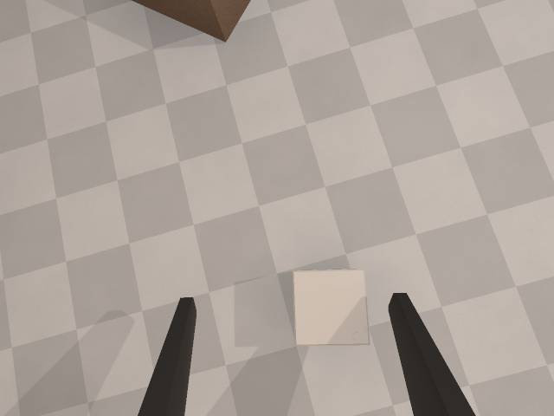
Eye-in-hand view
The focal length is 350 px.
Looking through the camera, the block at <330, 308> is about 14.6 centimetres away.
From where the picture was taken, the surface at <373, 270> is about 17.6 centimetres away.
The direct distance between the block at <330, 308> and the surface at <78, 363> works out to 13.6 centimetres.
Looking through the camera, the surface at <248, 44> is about 20.4 centimetres away.
